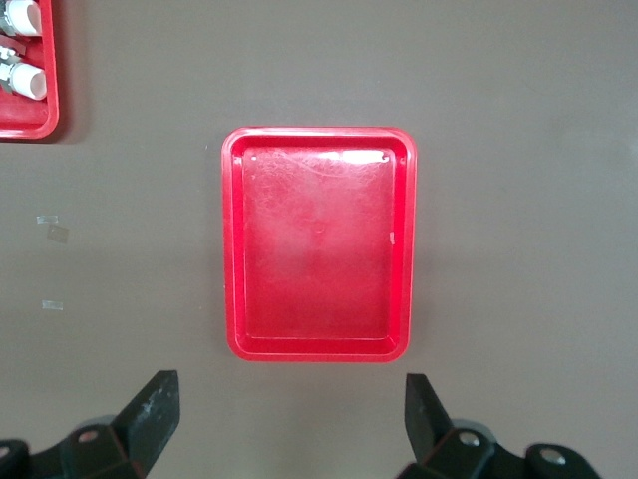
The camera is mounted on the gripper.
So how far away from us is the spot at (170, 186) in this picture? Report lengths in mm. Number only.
560

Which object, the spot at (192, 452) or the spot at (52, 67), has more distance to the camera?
spot at (192, 452)

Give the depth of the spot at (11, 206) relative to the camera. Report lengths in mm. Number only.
566

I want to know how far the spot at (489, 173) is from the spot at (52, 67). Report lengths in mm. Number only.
621

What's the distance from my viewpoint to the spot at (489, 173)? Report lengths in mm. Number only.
551

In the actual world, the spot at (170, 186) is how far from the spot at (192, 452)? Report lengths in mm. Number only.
426

